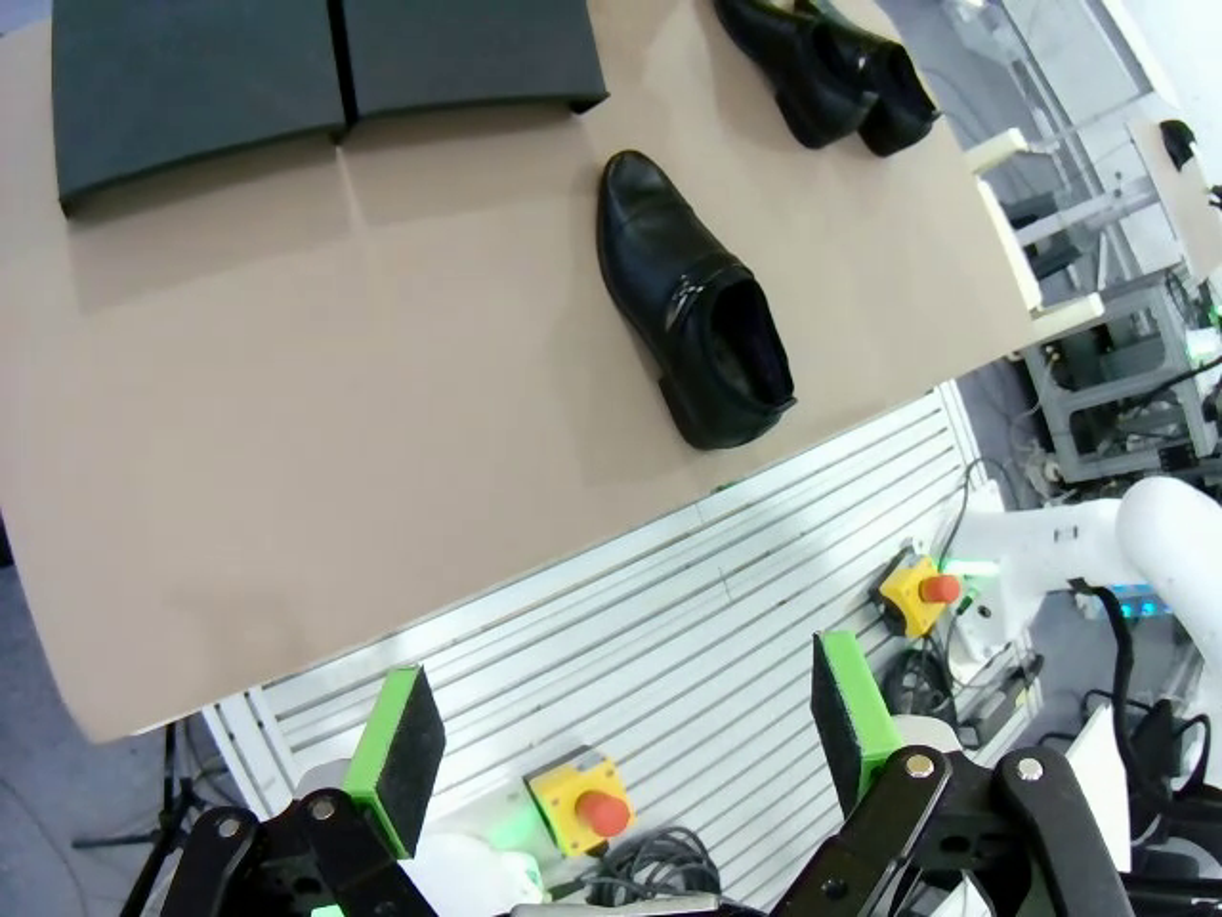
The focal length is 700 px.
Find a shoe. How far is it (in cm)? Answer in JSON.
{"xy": [690, 297], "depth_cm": 50.6}
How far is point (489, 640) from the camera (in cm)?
61.8
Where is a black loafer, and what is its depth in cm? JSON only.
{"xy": [905, 113], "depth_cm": 71.8}
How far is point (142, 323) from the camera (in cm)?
39.7
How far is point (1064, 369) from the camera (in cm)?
234.2
